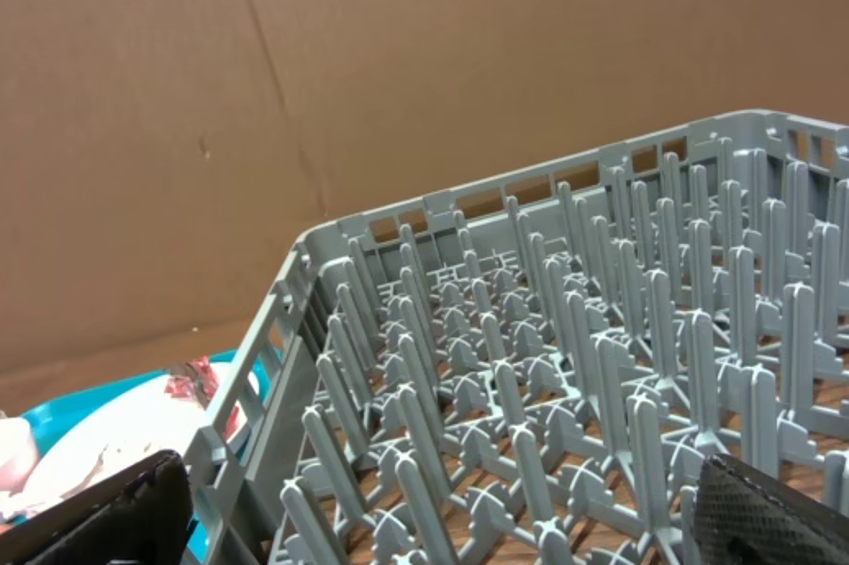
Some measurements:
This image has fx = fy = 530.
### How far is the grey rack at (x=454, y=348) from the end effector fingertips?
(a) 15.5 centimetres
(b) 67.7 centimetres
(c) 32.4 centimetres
c

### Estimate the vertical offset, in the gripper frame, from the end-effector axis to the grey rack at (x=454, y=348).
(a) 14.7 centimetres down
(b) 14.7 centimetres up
a

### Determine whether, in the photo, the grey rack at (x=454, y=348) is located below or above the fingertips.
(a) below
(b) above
b

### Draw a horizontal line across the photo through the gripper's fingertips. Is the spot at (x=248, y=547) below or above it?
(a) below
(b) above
a

